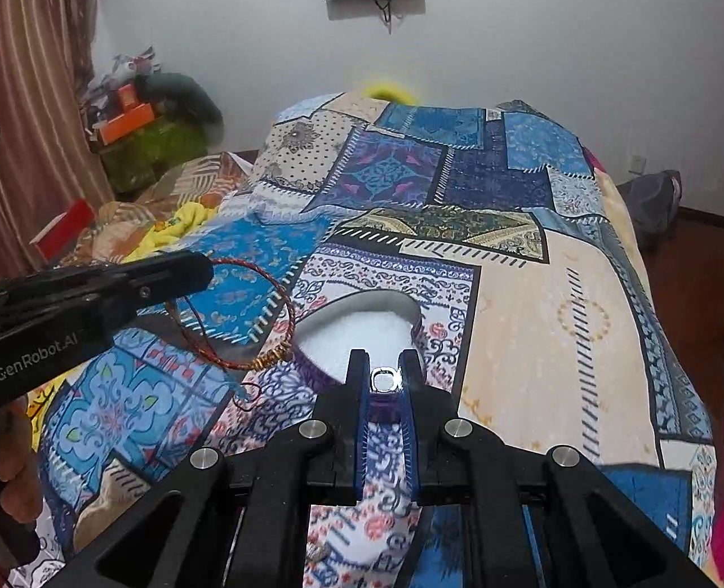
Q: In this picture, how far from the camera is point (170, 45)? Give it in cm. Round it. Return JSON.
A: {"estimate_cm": 132}
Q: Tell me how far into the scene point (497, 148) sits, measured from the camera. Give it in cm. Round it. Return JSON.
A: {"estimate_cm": 65}
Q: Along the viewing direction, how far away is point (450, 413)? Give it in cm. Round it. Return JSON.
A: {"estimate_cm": 9}
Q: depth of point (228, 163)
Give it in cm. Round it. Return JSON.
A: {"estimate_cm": 105}
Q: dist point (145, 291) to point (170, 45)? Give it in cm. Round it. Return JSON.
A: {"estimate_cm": 204}
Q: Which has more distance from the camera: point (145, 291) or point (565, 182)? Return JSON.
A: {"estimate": "point (565, 182)"}
